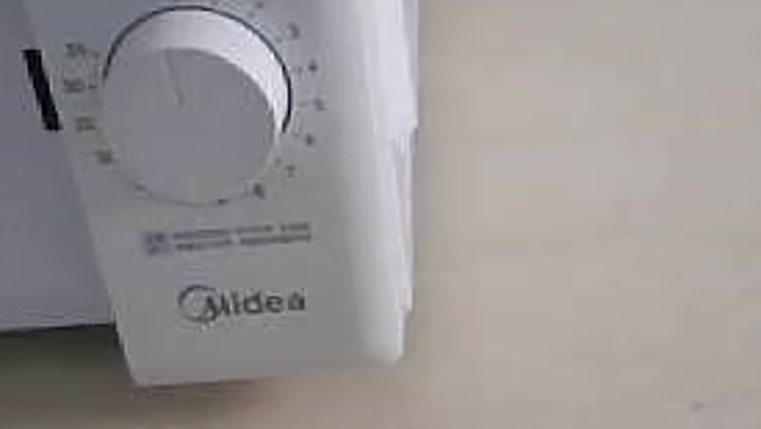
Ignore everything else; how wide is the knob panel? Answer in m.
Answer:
0.044 meters
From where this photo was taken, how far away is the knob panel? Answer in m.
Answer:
0.329 meters
